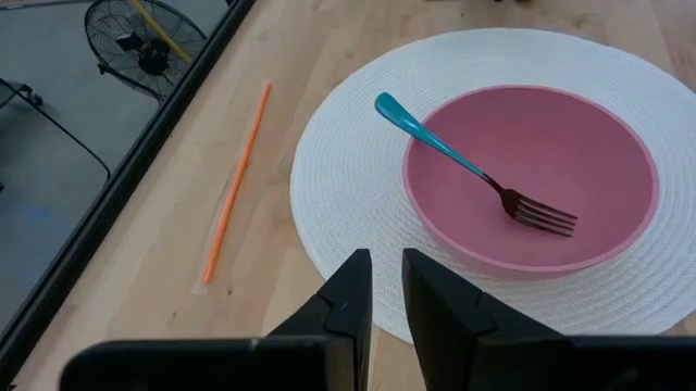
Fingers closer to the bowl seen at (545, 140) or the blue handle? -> The blue handle.
